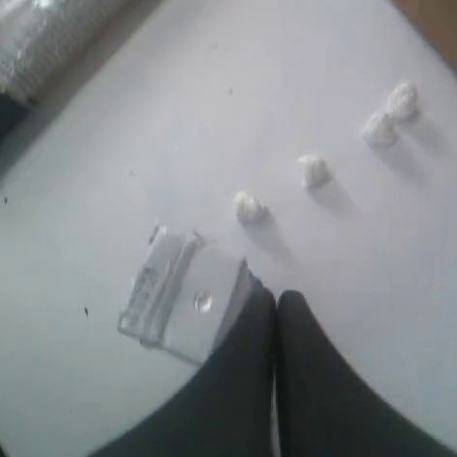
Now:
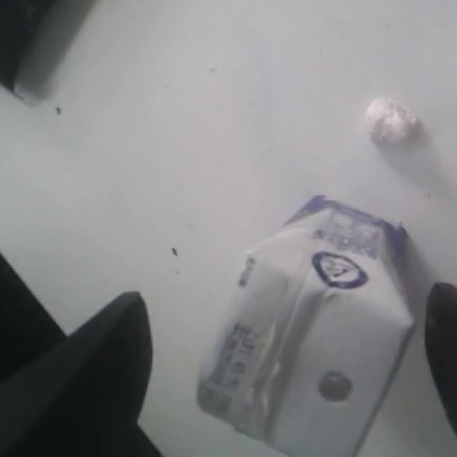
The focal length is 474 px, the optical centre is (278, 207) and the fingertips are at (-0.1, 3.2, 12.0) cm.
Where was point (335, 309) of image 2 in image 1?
[203, 253]
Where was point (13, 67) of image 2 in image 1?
out of view
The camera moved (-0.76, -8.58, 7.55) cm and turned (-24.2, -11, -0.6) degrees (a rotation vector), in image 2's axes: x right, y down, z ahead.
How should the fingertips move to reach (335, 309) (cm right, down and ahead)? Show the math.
In image 1: (203, 253)
Lens distortion: small
Corrected for the turn = (203, 253) rotated by (24.2, 11, 0.6) degrees = (295, 47)
Parallax in y = 47 - 309 = -262 px
Pixels from centre = 47 - 207 = -160 px
Depth = (focal length * move down - pixels from centre * move ahead) / parallax = (474 * (-8.58) - (-160) * 7.55) / (-262) = (-4066.92 - (-1208)) / (-262) = -2858.92 / (-262) = 10.9 cm
Right of the camera = (x - centre x) * depth / focal length = (335 - 278) * 10.9 / 474 = 1.3 cm
Down from the camera = (y - centre y) * depth / focal length = (309 - 207) * 10.9 / 474 = 2.3 cm
Offset = (right, down, depth) - fingertips = (1.3, 2.3, 10.9) - (-0.1, 3.2, 12.0) = (1.4, -0.9, -1.1) cm
Would the fingertips close on that exact spot? maybe
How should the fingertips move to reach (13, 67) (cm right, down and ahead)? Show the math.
In image 1: out of view, so can't triangulate
Depth ~ 21.6 cm
Right of the camera ~ -11.9 cm
Down from the camera ~ -6.3 cm
Offset = (right, down, depth) - fingertips = (-11.9, -6.3, 21.6) - (-0.1, 3.2, 12.0) = (-11.8, -9.5, 9.6) cm
Would the fingertips close on that exact spot? no
